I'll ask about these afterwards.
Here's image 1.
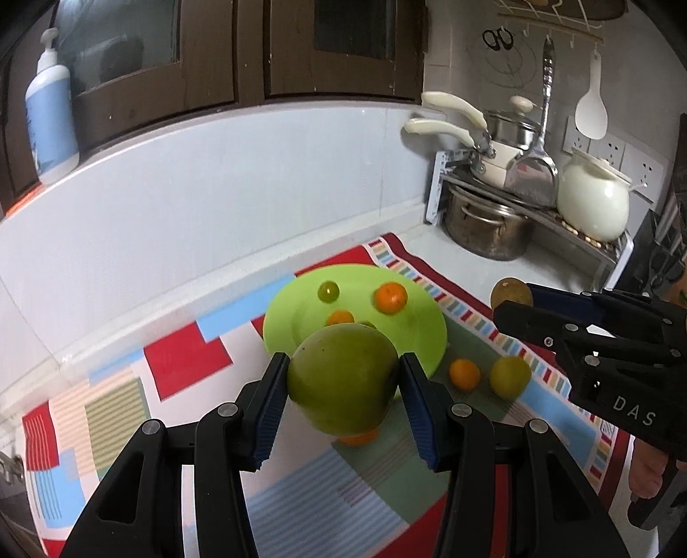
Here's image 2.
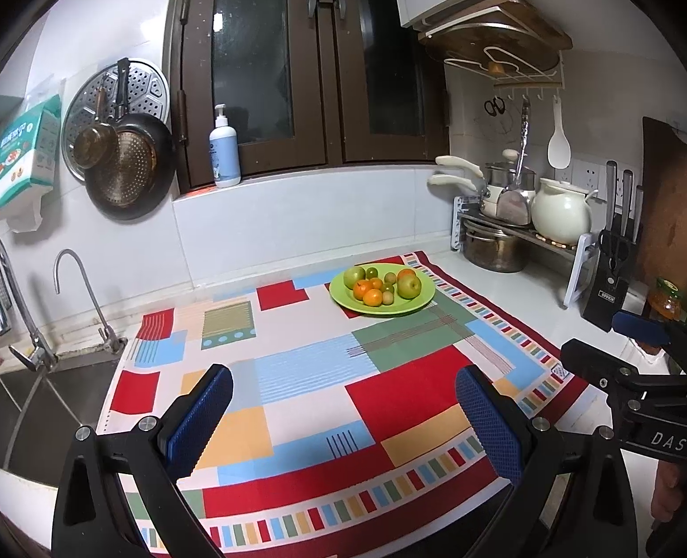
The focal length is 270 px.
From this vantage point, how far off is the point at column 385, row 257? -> 704 mm.
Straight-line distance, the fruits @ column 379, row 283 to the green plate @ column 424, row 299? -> 101 mm.
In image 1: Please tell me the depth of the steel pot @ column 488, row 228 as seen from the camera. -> 434 mm.
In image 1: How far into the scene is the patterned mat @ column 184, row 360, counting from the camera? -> 280 mm.
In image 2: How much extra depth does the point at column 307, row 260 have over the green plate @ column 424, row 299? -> 137 mm.
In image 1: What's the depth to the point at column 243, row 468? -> 61 mm.
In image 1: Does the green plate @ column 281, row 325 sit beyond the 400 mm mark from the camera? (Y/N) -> N.
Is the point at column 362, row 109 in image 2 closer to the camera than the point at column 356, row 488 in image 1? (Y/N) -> N.
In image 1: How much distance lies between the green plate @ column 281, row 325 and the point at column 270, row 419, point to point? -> 242 mm.
